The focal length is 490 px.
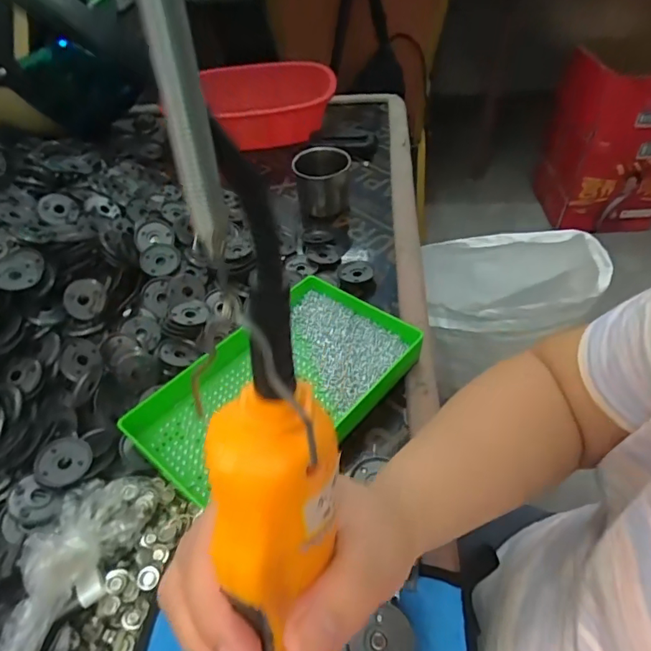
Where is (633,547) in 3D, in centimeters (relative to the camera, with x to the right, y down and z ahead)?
(15.7, 11.3, 25.0)

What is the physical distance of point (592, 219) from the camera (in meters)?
1.982

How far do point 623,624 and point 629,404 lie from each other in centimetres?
11.1

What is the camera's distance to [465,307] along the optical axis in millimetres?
896

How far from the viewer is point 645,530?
0.809 feet

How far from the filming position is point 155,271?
21.16 inches

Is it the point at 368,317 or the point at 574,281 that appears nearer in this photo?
the point at 368,317

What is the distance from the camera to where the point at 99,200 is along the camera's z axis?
1.899 feet

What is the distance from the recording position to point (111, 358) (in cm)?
47.8

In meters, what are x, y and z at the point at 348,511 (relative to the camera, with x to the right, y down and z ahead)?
(0.008, 0.069, 0.181)

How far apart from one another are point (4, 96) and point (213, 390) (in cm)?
63.2

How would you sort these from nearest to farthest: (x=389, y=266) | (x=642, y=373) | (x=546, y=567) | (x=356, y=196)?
(x=642, y=373), (x=546, y=567), (x=389, y=266), (x=356, y=196)

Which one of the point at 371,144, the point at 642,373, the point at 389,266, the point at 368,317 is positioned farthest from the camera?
the point at 371,144

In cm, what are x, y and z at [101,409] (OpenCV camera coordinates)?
(-20.9, 7.8, 45.7)

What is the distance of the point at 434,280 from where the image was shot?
879mm

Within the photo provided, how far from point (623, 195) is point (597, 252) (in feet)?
4.635

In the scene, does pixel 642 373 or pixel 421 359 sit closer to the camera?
pixel 642 373

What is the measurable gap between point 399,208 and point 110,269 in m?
0.380

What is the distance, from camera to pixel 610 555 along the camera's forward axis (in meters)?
0.266

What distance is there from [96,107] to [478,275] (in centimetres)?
76.8

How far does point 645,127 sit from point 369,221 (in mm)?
1604

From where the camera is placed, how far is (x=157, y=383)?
1.566 feet
